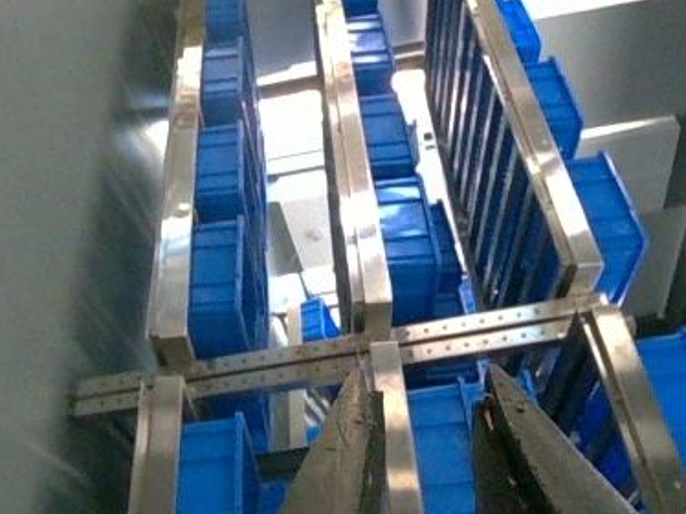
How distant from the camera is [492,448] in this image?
90 millimetres

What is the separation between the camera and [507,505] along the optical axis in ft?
0.28

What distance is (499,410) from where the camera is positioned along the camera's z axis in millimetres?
88

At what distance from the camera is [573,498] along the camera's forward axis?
0.240ft

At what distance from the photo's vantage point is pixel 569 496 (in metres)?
0.07

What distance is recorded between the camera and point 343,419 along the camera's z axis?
0.303 ft

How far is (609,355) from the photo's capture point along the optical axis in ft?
5.86
